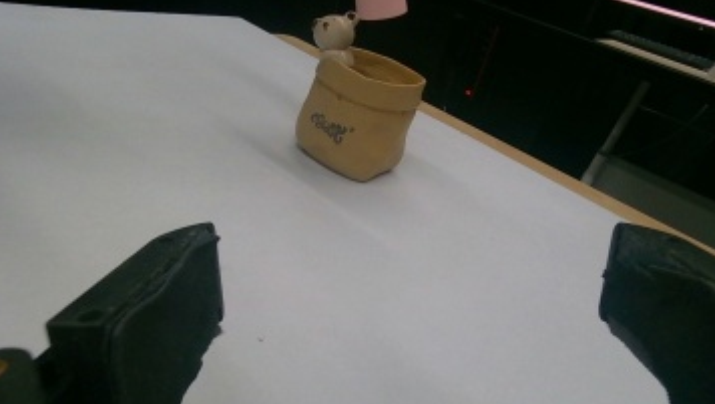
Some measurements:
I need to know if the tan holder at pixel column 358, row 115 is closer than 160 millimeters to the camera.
no
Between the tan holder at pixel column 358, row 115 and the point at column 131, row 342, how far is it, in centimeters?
25 centimeters
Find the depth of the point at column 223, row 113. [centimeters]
37 centimeters
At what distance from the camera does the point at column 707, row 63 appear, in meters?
1.16 meters
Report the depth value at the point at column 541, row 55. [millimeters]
1598 millimeters
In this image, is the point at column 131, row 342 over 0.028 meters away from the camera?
yes
